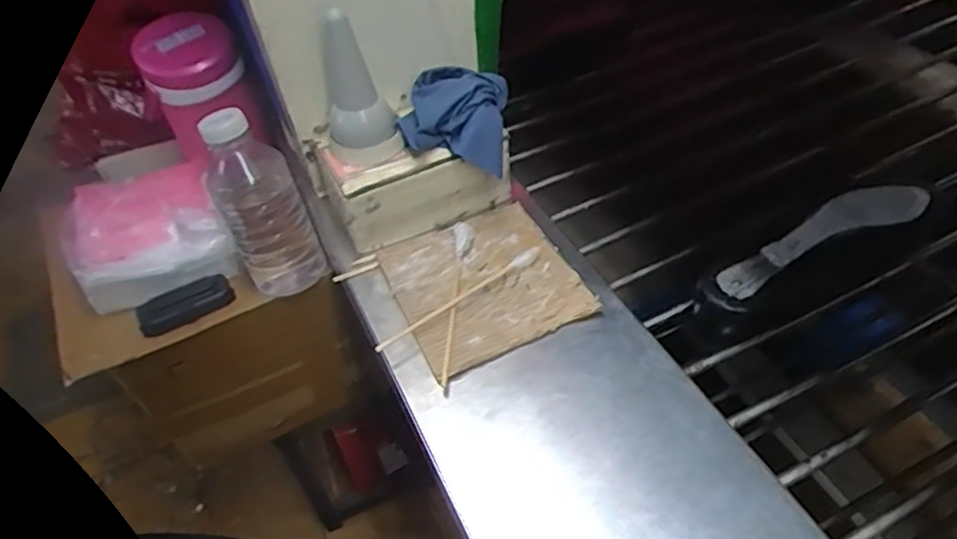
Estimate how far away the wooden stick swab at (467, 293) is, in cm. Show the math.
Endpoints: (376, 351), (540, 249)
Actual span ≈ 19.5 cm
Span in pixels = √((540 - 376)² + (351 - 249)²) = 193 px
Focal length ≈ 640 px
Distance = focal length · actual span / span in pixels = 640 · 19.5 / 193 = 64.7 cm
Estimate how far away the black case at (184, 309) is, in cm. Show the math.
Endpoints: (139, 323), (230, 286)
Actual span ≈ 11.8 cm
Span in pixels = √((230 - 139)² + (323 - 286)²) = 98 px
Distance = focal length · actual span / span in pixels = 640 · 11.8 / 98 = 77.1 cm
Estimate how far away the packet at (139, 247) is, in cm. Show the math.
Endpoints: (66, 263), (220, 215)
Actual span ≈ 20.0 cm
Span in pixels = √((220 - 66)² + (263 - 215)²) = 161 px
Distance = focal length · actual span / span in pixels = 640 · 20.0 / 161 = 79.5 cm
